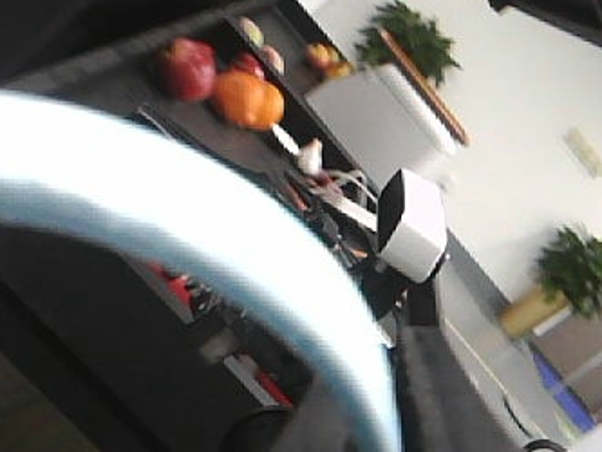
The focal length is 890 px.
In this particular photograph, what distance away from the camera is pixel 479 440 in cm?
8.8

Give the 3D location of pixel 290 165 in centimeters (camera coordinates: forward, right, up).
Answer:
(186.0, -2.3, 12.5)

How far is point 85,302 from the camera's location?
85.2 centimetres

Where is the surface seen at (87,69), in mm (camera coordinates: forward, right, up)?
(1099, -256, 189)

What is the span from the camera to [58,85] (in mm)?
1010

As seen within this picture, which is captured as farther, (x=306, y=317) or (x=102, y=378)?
(x=102, y=378)

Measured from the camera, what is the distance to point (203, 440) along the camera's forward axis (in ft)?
2.881

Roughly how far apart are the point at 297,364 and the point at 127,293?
0.359m

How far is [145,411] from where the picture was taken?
877 millimetres

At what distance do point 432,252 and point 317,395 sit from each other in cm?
45.1

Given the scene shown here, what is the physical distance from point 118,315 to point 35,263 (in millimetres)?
88

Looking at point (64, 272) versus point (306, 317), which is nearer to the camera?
point (306, 317)

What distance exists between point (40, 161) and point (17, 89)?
88.9 centimetres

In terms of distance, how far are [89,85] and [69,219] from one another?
1.150 metres

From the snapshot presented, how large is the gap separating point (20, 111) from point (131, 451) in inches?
33.43

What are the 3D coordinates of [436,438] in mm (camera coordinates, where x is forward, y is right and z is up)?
(89, 13, -21)

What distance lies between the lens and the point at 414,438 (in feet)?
0.314

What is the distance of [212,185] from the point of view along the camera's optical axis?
3.42 inches

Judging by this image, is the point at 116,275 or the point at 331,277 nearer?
the point at 331,277

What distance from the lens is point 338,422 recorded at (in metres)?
0.094

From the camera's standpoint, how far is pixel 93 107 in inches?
47.02
